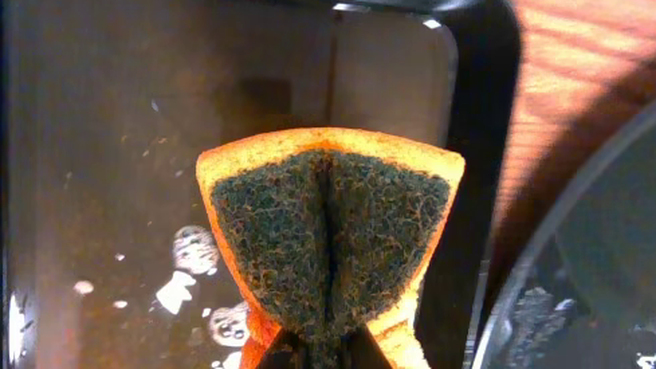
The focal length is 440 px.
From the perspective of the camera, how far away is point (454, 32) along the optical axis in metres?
0.18

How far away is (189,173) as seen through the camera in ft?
0.57

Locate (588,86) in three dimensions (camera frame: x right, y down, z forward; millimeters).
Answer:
(119, -45, 200)

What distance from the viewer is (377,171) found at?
0.303ft

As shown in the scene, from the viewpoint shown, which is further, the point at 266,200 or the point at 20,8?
the point at 20,8

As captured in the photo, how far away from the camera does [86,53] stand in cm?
15.8

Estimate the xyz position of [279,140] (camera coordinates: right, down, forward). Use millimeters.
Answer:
(-11, -10, 95)

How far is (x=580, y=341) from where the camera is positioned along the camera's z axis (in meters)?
0.22

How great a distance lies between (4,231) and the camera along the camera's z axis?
0.16 meters

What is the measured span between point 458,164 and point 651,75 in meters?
0.17

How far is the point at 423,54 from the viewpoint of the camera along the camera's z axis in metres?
0.18

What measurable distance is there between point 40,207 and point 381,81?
0.14 metres

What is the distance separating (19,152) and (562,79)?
0.23 metres

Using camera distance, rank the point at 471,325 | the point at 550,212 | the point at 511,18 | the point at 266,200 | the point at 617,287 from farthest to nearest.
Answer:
the point at 617,287, the point at 550,212, the point at 471,325, the point at 511,18, the point at 266,200

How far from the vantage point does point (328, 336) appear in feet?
0.27

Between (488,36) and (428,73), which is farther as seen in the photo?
(428,73)

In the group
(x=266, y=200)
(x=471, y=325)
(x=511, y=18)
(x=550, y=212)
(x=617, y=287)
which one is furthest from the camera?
(x=617, y=287)

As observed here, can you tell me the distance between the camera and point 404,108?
18.3 cm

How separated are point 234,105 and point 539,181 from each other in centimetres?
14.3

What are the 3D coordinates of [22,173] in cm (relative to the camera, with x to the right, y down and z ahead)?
(-11.6, -0.4, 16.2)

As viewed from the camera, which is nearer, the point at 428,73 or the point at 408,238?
the point at 408,238

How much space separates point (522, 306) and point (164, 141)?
7.09 inches

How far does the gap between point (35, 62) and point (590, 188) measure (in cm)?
23.9
